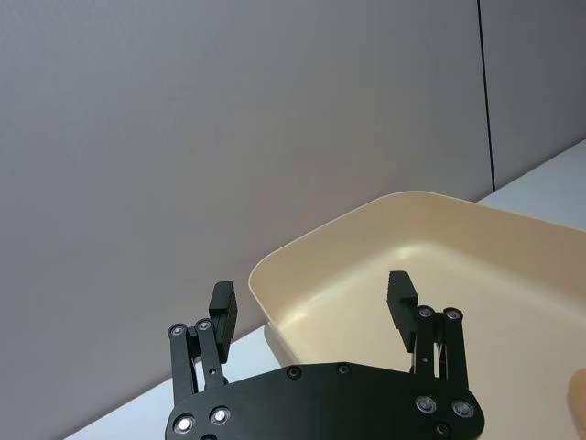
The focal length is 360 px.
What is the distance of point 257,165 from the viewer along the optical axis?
1.206ft

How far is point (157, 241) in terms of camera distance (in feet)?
1.116

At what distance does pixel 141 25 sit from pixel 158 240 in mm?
183

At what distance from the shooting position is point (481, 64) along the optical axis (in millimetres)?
485

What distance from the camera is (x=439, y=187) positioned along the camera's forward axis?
510mm

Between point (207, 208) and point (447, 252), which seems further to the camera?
point (447, 252)

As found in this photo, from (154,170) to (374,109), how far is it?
25.5cm

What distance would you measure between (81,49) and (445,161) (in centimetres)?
44.2

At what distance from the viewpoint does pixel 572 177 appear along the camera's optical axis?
1.777 ft

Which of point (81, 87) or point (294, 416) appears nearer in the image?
point (294, 416)

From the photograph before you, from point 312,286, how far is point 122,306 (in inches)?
7.90

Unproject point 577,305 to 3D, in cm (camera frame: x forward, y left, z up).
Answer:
(31.7, -25.4, -7.5)

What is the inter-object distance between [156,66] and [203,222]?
14.5 cm

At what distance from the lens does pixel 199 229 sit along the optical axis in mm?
357

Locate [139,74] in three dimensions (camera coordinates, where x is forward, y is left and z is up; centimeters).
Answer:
(29.4, 12.5, 12.1)

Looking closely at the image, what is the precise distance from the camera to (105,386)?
1.163ft

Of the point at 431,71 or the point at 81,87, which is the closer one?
the point at 81,87

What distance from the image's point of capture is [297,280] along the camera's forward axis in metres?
0.410

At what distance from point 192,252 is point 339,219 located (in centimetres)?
16.8

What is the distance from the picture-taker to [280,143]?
1.224 ft

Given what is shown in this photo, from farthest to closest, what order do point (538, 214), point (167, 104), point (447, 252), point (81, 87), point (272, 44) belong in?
1. point (538, 214)
2. point (447, 252)
3. point (272, 44)
4. point (167, 104)
5. point (81, 87)

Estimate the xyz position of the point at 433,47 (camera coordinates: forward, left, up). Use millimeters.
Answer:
(436, -173, 213)

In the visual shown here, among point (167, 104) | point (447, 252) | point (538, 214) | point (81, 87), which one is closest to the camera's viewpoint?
point (81, 87)
